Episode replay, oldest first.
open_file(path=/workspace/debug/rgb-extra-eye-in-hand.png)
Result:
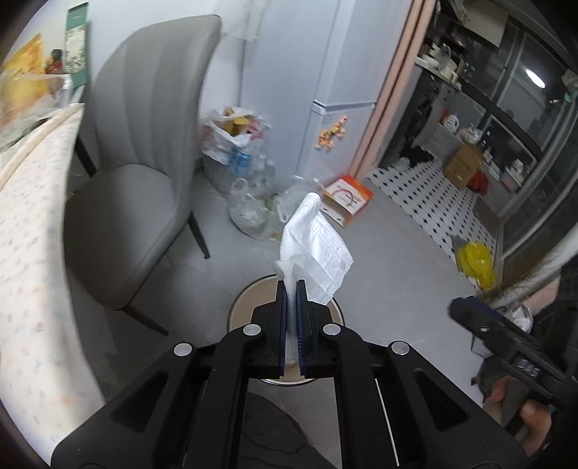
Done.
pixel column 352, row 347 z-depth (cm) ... 7
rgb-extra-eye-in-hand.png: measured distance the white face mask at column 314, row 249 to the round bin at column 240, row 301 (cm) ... 32
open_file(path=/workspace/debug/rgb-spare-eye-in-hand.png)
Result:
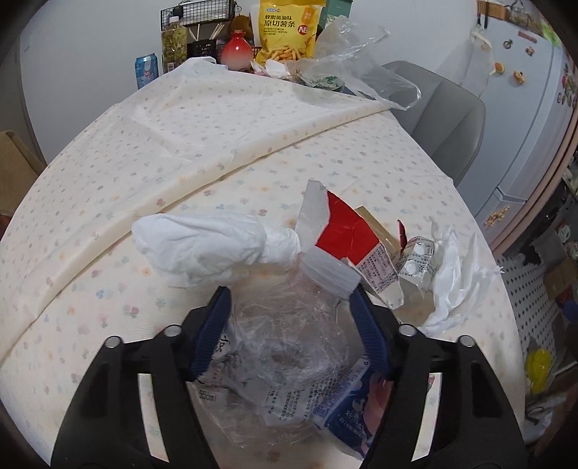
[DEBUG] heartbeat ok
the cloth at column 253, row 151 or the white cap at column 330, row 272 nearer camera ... white cap
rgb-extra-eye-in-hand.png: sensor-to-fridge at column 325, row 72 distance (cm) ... 62
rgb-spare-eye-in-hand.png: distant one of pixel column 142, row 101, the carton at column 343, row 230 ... pixel column 142, row 101
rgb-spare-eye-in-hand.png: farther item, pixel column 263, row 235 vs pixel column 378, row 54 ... pixel column 378, row 54
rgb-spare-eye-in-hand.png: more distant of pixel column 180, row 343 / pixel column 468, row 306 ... pixel column 468, row 306
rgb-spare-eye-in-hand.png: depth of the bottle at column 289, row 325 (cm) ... 11
